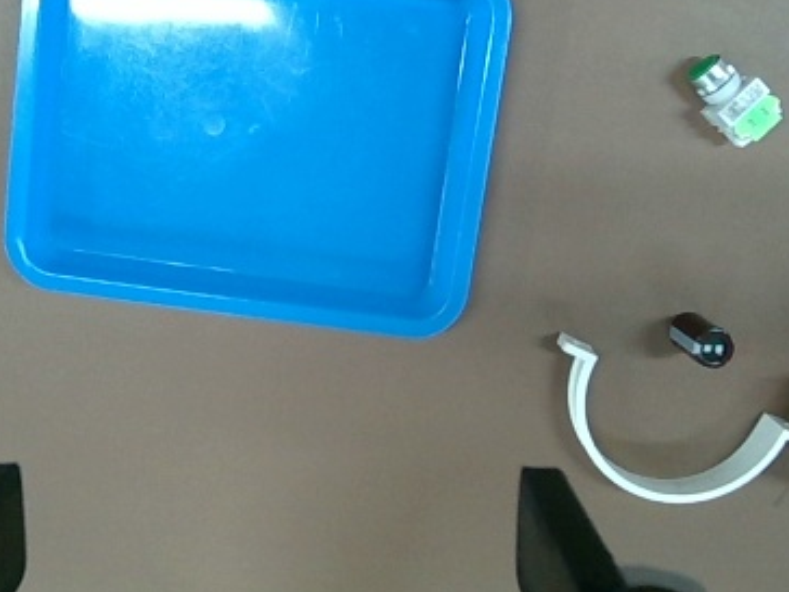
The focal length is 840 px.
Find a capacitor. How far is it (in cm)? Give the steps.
Position in the image: (694, 335)
Edges: (673, 323), (731, 357)
Span in the image = sqrt((731 - 673)**2 + (357 - 323)**2) = 67 px
Physical span ~ 4.5 cm
Distance from the camera = focal length * physical span / span in the image = 840 * 4.5 / 67 = 56.4 cm
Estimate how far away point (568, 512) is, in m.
0.131
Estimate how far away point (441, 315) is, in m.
0.600
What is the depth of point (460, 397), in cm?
63.9
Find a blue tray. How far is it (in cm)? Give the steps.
Position in the image: (256, 113)
Edges: (16, 95), (489, 155)
Span in the image = sqrt((489 - 16)**2 + (155 - 95)**2) = 477 px
Physical span ~ 33.3 cm
Distance from the camera = focal length * physical span / span in the image = 840 * 33.3 / 477 = 58.6 cm
